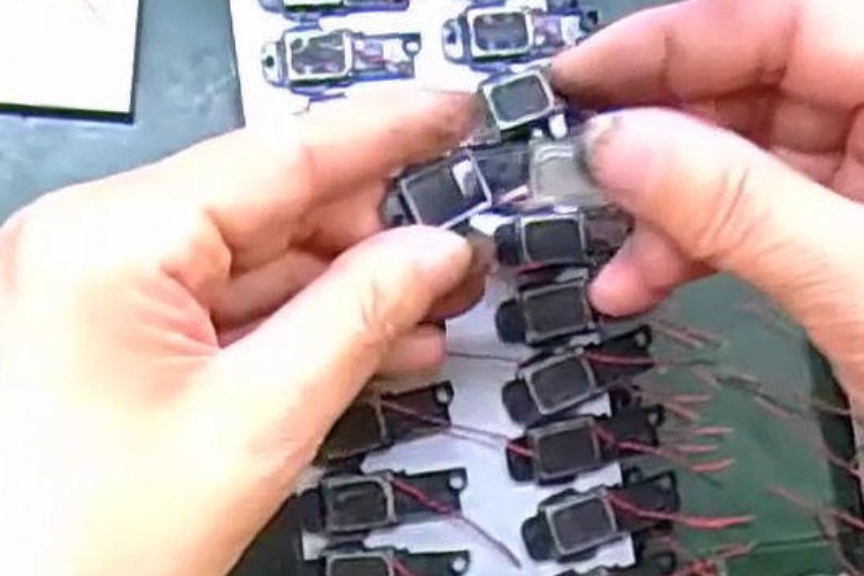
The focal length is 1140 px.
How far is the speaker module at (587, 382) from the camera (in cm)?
28.3
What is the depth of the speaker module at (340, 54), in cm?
28.6
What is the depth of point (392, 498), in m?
0.28
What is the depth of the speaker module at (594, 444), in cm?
28.1
